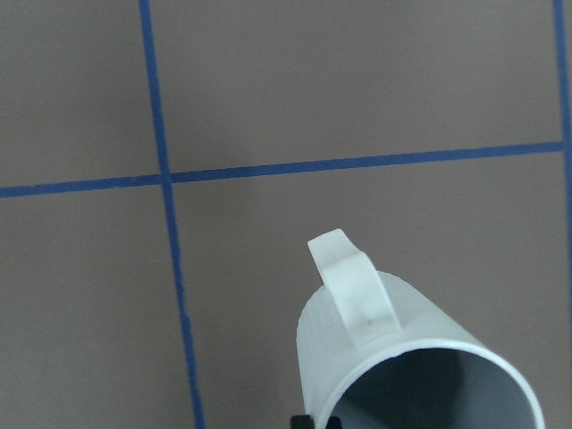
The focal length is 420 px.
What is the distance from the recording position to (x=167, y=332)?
0.427 meters

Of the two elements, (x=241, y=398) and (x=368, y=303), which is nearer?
(x=368, y=303)

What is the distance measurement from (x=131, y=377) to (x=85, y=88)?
295mm

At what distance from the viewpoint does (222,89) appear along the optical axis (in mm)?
404

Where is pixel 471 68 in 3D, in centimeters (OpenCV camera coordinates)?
(17.9, -14.4, 40.3)

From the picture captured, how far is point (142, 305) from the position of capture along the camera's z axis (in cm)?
42.5

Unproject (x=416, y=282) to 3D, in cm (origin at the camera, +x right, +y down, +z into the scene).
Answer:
(13.2, 6.7, 42.2)

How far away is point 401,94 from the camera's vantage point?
0.405m

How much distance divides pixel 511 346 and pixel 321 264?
1.145ft

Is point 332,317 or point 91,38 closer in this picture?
point 332,317

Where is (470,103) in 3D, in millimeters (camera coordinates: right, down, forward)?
(180, -111, 406)

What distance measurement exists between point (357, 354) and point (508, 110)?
350mm

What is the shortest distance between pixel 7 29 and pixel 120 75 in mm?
117

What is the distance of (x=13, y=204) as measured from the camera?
0.415 meters

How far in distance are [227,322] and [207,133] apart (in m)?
0.191

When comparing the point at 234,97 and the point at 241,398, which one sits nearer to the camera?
the point at 234,97

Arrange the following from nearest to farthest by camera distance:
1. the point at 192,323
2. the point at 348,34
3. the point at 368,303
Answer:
the point at 368,303, the point at 348,34, the point at 192,323

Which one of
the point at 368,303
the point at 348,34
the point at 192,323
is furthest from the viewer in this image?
the point at 192,323

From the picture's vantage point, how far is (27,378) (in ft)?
1.418

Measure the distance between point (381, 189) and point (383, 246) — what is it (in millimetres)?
58

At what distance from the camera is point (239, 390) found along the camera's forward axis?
433mm

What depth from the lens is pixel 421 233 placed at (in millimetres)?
418

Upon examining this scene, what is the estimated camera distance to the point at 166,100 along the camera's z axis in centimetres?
40.5
